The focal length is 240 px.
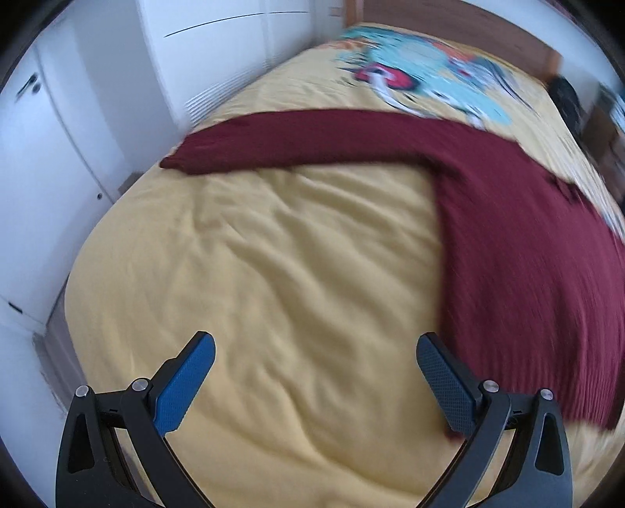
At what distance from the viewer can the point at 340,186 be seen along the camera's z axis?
178 mm

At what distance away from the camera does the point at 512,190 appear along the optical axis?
164 millimetres

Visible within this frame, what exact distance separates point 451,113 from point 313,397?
0.379 meters

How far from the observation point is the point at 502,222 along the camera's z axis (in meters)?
0.142

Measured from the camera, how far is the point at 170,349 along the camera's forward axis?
130 mm

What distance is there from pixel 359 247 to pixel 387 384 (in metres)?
0.084

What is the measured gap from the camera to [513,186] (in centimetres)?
16.7

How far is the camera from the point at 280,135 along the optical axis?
0.217m

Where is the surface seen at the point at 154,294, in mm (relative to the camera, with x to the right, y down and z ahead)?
(-118, 23, 149)

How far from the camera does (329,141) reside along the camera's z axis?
0.205 m

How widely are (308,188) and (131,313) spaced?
0.171 m

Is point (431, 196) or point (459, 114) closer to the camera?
point (431, 196)

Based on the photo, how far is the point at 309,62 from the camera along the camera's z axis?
39.1cm

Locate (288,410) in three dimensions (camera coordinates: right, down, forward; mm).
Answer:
(-13, 78, 110)

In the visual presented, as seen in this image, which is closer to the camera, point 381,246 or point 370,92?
point 381,246

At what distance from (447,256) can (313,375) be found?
0.363 feet

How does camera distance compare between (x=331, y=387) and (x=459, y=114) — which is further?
(x=459, y=114)
